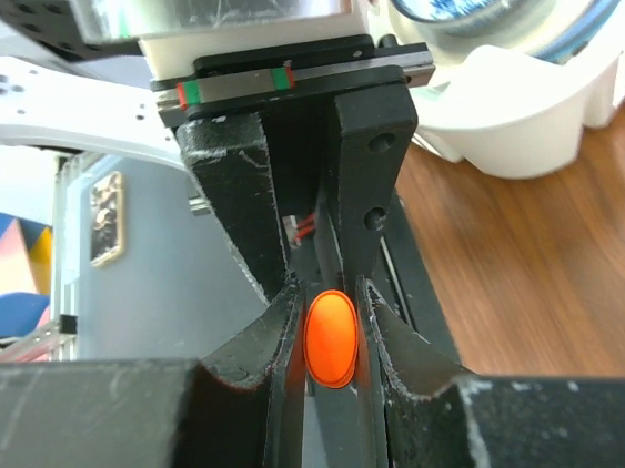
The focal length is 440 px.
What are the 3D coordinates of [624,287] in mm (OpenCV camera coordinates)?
(226, 39, 302)

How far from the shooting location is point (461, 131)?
23.5 centimetres

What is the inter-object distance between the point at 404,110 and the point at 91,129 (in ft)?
1.014

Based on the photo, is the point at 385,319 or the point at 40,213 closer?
the point at 385,319

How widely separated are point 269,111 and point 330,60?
0.023 metres

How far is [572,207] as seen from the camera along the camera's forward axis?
13.22 inches

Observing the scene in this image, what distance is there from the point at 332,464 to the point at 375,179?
0.344m

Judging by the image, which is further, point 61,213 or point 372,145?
point 61,213

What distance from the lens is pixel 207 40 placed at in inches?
4.28

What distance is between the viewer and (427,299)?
1.274 feet

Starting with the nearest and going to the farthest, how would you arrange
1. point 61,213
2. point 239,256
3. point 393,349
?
point 393,349
point 239,256
point 61,213

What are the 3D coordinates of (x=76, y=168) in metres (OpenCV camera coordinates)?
(-0.445, -0.125, 0.842)

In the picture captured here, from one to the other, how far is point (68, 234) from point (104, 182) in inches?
5.06

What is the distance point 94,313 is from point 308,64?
66.5 cm

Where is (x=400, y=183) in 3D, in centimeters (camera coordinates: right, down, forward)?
(8.8, -5.1, 43.4)

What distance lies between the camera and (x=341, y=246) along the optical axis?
0.147 m

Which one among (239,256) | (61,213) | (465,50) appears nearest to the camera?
(239,256)

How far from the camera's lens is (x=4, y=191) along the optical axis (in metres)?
2.379

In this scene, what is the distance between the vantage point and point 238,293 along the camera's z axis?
1.683ft

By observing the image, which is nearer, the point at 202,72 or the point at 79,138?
the point at 202,72

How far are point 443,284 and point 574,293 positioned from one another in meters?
0.103

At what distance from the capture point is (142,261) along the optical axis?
637 mm

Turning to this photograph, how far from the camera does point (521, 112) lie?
21.6cm
